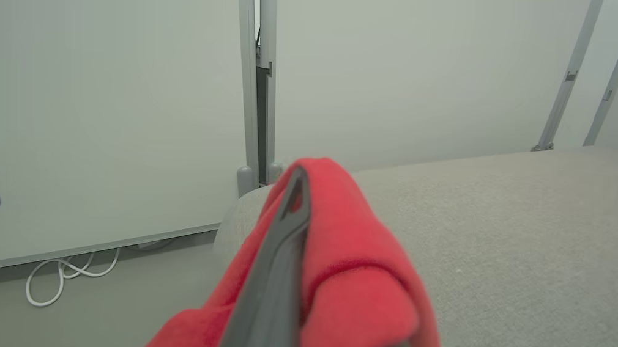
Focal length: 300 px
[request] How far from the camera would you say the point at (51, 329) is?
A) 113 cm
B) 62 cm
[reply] B
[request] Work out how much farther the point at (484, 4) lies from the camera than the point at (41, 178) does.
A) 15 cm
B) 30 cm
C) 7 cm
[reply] A
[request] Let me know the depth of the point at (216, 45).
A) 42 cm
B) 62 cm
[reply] B
